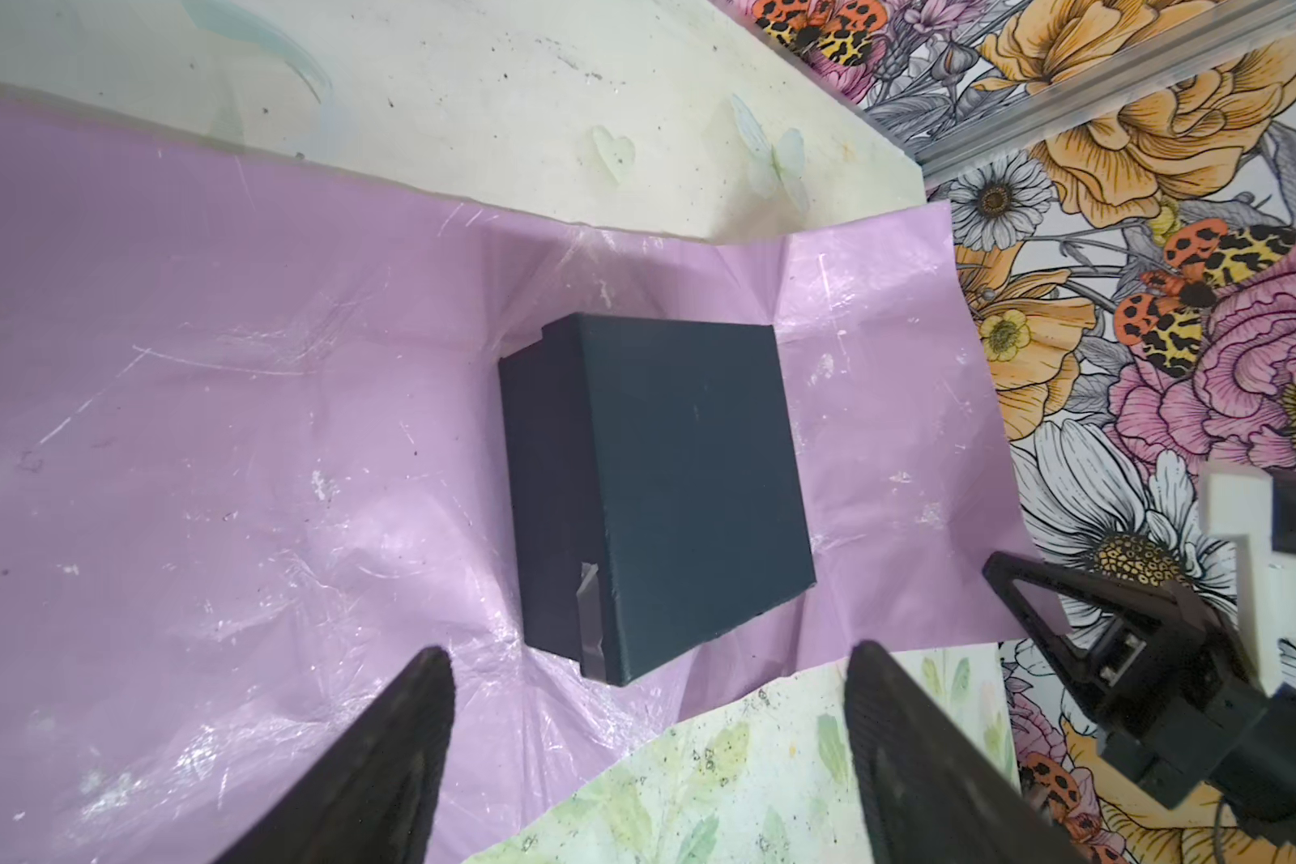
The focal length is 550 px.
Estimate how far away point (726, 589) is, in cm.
23.7
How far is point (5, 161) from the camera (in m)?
0.173
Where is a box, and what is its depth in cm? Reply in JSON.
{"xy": [671, 482], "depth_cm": 22.8}
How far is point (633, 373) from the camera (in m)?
0.226
